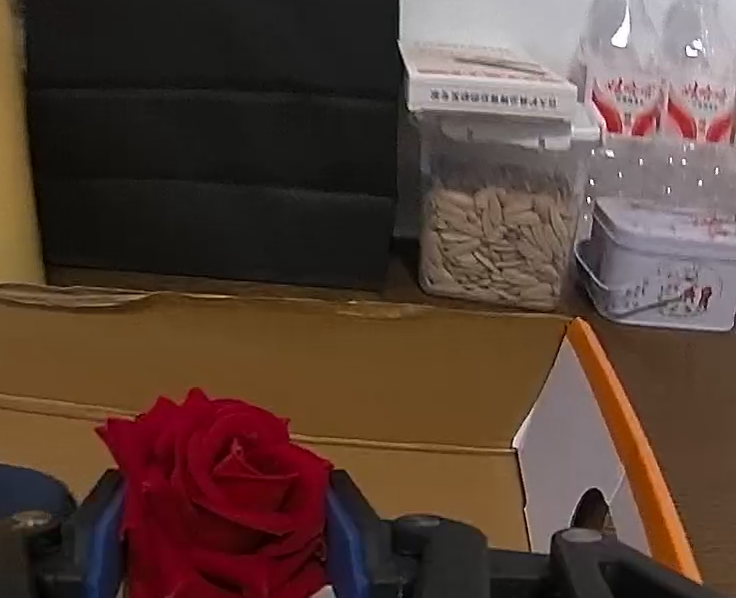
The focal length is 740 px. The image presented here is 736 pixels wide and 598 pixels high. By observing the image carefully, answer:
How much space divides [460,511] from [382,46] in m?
0.274

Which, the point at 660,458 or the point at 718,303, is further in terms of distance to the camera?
the point at 718,303

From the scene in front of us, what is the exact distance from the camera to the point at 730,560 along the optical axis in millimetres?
272

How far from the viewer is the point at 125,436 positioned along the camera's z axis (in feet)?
0.444

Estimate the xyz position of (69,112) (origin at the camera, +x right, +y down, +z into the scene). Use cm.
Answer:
(-19.8, -12.8, 46.2)

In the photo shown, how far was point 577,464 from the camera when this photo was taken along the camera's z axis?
0.864 ft

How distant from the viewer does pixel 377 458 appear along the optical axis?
1.061ft

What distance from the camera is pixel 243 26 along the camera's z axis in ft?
1.433

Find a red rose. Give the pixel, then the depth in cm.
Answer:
(226,506), 12.2 cm

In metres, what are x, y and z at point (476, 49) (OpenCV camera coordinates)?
(0.084, -0.179, 0.518)

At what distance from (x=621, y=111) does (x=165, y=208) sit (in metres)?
0.327

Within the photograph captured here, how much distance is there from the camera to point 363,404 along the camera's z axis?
0.323 meters

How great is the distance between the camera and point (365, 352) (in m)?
0.312

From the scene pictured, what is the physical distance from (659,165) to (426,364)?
29.9 centimetres

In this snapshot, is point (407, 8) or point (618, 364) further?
point (407, 8)

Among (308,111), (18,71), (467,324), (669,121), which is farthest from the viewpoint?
(669,121)

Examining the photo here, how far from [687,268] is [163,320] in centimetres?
33.1

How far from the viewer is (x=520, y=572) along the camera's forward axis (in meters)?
0.095

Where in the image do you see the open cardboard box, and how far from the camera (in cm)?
(226, 351), 31.5 cm
